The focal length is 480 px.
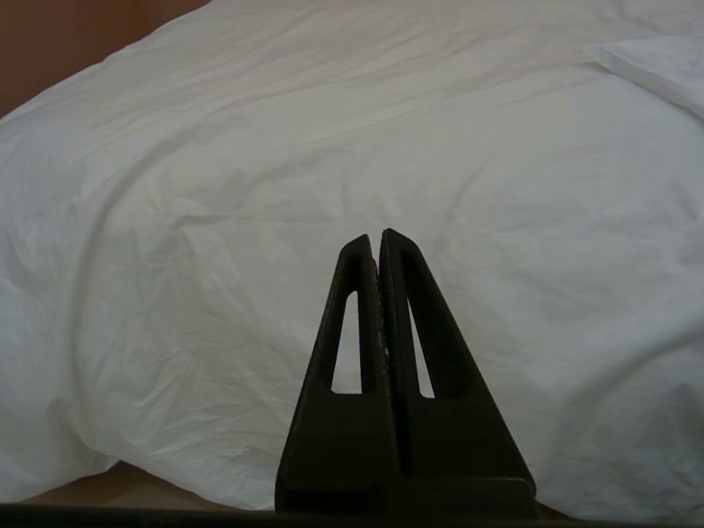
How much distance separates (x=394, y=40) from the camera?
2.463 ft

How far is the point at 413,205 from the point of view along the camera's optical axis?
17.35 inches

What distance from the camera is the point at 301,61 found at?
2.290ft

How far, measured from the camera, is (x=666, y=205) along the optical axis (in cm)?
42.2

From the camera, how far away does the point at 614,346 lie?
16.29 inches

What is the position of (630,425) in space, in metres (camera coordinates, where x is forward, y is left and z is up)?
(0.435, -0.251, -0.146)

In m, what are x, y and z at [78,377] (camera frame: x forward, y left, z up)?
(0.500, 0.295, -0.122)

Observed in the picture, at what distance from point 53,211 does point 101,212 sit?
0.058 m

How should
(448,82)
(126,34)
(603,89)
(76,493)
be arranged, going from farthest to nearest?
(126,34)
(76,493)
(448,82)
(603,89)

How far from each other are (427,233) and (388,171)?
71 mm

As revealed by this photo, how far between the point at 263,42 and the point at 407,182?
542 millimetres

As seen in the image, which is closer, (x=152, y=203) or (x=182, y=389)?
(x=152, y=203)

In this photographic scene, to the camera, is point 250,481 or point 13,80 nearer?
point 250,481

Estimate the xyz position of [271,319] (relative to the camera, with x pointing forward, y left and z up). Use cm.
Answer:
(45.2, 7.7, -5.2)

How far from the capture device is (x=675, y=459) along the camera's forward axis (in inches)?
18.59

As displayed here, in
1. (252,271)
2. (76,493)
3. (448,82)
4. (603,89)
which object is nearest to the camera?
(252,271)

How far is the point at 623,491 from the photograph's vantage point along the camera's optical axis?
47.3cm

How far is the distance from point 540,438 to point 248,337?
287mm

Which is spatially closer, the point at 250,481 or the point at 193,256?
the point at 193,256

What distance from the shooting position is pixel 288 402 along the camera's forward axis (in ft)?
1.546

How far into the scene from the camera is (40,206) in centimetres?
48.6

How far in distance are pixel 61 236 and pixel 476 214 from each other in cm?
40.7

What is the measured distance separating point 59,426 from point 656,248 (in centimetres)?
62.8
